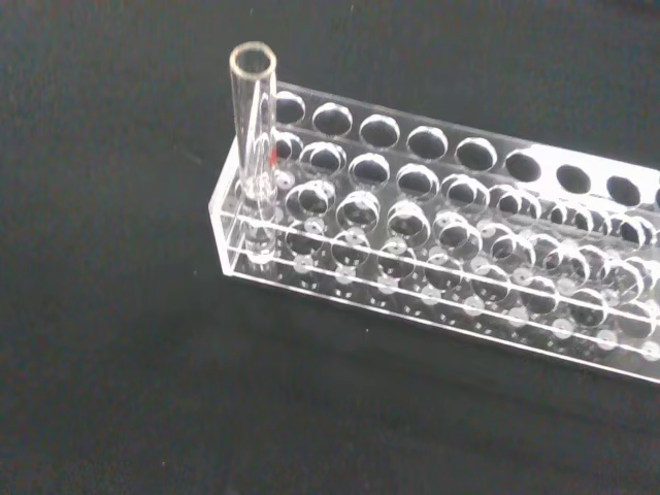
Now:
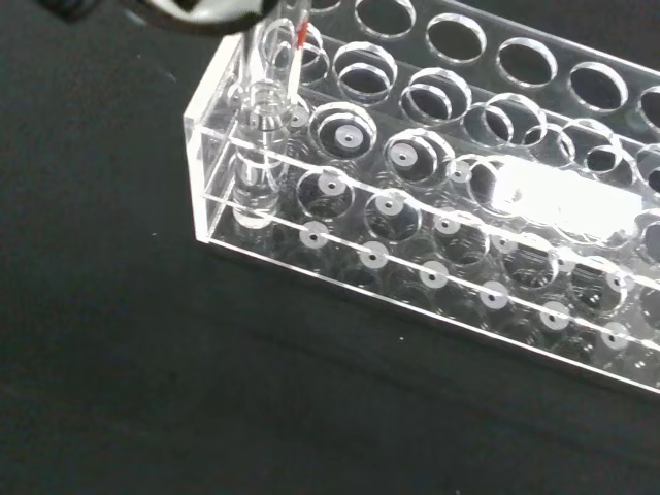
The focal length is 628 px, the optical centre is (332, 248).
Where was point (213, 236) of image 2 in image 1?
[234, 270]
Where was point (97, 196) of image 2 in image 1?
[155, 250]
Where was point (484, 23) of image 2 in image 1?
[398, 119]
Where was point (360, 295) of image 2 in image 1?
[338, 304]
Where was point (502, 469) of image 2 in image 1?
[439, 415]
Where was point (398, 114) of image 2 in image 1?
[347, 183]
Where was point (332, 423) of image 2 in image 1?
[322, 391]
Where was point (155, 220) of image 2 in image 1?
[194, 263]
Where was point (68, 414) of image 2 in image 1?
[150, 395]
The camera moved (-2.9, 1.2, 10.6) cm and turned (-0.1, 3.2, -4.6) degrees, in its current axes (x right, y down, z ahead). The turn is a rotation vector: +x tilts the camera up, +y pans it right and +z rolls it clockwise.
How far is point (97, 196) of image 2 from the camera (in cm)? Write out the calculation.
Same point in image 1: (155, 250)
Lens distortion: small
Corrected for the turn = (155, 250) rotated by (0.1, -3.2, 4.6) degrees = (117, 233)
Parallax in y = 233 − 196 = 37 px
Pixels from centre = 233 − 248 = -15 px
Depth = (focal length × move down − pixels from centre × move ahead) / parallax = (628 × 1.2 − (-15) × 10.6) / 37 = (753.6 − (-159)) / 37 = 912.6 / 37 = 24.7 cm
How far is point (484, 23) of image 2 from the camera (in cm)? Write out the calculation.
Same point in image 1: (398, 119)
Lens distortion: small
Corrected for the turn = (398, 119) rotated by (0.1, -3.2, 4.6) degrees = (373, 123)
Parallax in x = 373 − 484 = -111 px
Pixels from centre = 373 − 332 = 41 px
Depth = (focal length × move right − pixels from centre × move ahead) / parallax = (628 × (-2.9) − 41 × 10.6) / (-111) = (-1821.2 − 434.6) / (-111) = -2255.8 / (-111) = 20.3 cm
